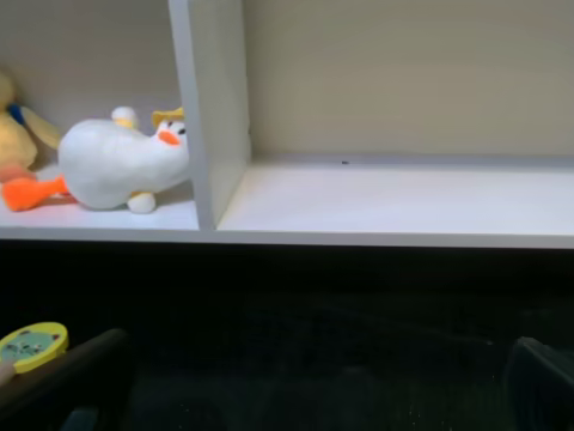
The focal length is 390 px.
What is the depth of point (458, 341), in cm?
31.6
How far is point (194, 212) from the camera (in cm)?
32.6
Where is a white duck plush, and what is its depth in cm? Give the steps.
Location: (122, 165)
Opposite edges: (95, 120), (95, 208)
Span in the image = 208 - 120 = 88 px
Actual span ≈ 7.2 cm
Distance = focal length · actual span / span in the image = 390 · 7.2 / 88 = 31.9 cm
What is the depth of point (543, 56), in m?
0.425
